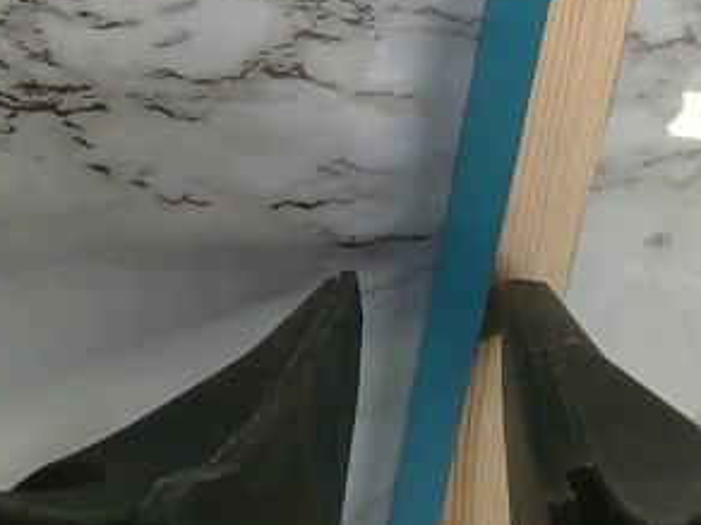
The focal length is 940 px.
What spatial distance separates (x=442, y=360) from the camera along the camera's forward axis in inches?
6.52

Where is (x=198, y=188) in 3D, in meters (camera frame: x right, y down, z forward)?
(-0.023, -0.012, 0.147)

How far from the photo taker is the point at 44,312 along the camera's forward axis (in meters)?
0.148

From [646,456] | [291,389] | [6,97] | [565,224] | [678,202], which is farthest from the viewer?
[678,202]

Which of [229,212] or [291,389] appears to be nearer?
[291,389]

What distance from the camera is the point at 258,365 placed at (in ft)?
0.352

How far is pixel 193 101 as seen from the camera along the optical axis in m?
0.141

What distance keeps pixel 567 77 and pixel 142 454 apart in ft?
0.300

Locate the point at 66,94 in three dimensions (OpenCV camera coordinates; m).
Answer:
(-0.039, -0.023, 0.134)

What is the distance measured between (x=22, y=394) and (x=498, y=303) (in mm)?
75

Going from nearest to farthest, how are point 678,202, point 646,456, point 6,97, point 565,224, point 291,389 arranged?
point 646,456
point 291,389
point 6,97
point 565,224
point 678,202

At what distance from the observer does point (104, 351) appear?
15.4 centimetres

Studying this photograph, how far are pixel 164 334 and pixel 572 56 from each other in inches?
3.09

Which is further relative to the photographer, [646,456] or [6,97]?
[6,97]

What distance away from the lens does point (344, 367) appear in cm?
12.7

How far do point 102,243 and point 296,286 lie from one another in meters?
0.032

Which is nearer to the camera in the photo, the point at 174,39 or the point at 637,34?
the point at 174,39

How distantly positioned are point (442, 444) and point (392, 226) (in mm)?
40

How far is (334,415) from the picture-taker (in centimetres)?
12.0

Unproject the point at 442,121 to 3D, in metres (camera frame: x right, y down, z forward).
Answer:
(0.016, -0.024, 0.155)

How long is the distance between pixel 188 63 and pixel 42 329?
0.046 meters

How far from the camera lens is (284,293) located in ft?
0.525

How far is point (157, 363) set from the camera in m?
0.158
